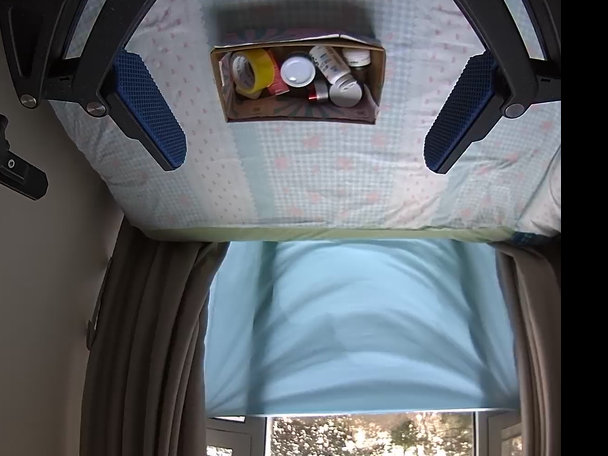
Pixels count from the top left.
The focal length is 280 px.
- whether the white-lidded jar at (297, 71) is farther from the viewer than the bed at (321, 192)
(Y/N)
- N
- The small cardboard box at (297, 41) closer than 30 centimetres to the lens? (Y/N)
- N
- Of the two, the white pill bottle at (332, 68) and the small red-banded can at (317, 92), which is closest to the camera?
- the white pill bottle
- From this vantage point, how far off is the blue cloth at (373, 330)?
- roughly 97.2 centimetres
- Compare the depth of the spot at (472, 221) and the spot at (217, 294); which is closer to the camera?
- the spot at (472, 221)
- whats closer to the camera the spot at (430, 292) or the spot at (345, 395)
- the spot at (345, 395)
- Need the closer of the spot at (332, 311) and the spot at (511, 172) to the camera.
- the spot at (511, 172)
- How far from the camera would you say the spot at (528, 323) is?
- roughly 75.6 centimetres
